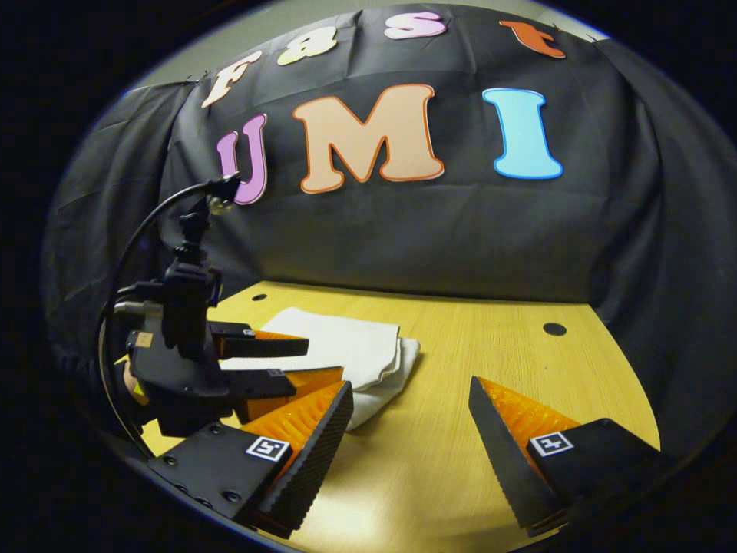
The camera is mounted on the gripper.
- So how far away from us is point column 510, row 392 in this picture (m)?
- 0.104 metres
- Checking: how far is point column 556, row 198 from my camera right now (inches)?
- 15.4 inches
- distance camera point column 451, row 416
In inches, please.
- 10.4 inches
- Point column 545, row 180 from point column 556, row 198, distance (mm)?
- 52 millimetres
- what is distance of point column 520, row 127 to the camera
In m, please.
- 0.365 metres
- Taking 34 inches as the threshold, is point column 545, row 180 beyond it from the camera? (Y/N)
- N
